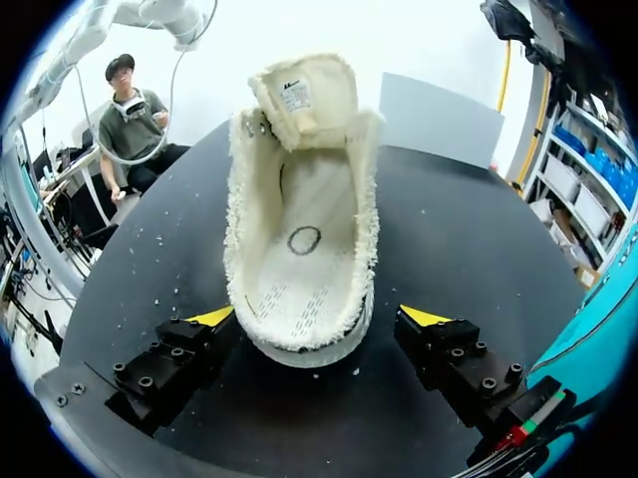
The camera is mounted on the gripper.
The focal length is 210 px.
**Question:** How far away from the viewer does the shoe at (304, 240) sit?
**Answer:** 6.1 inches

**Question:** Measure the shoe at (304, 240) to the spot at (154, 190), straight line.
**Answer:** 9.9 inches

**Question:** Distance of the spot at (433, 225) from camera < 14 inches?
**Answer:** yep

